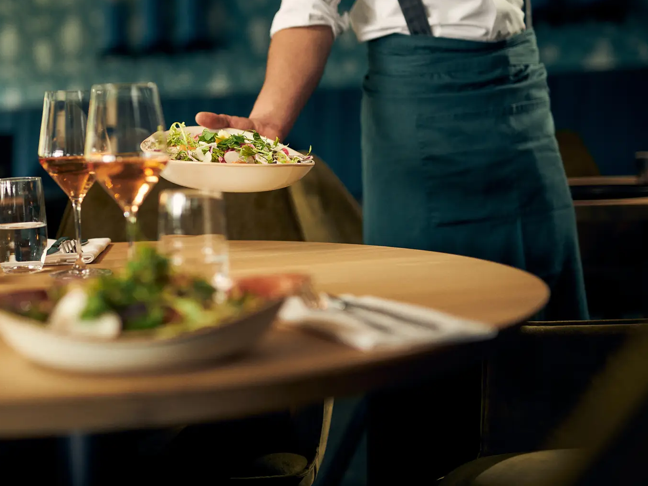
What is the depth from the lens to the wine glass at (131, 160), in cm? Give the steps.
Opposite edges: (109, 83), (130, 258)
Physical size parallel to the image plane: about 19.0 cm
Size in pixels = sqrt((130 - 109)^2 + (258 - 83)^2) = 176 px
Focal length: about 860 px
Distance = focal length * physical size / size in pixels = 860 * 19.0 / 176 = 92.8 cm
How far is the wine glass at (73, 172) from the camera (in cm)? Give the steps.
Opposite edges: (59, 89), (83, 278)
Physical size parallel to the image plane: about 24.6 cm
Size in pixels = sqrt((83 - 59)^2 + (278 - 89)^2) = 191 px
Distance = focal length * physical size / size in pixels = 860 * 24.6 / 191 = 110.8 cm
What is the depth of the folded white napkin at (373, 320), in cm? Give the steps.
Opposite edges: (278, 317), (496, 332)
Physical size parallel to the image plane: about 18.3 cm
Size in pixels = sqrt((496 - 278)^2 + (332 - 317)^2) = 219 px
Distance = focal length * physical size / size in pixels = 860 * 18.3 / 219 = 71.9 cm
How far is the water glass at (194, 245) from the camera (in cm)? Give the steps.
Opposite edges: (209, 192), (217, 289)
Physical size parallel to the image plane: about 9.4 cm
Size in pixels = sqrt((217 - 209)^2 + (289 - 192)^2) = 97 px
Distance = focal length * physical size / size in pixels = 860 * 9.4 / 97 = 83.3 cm
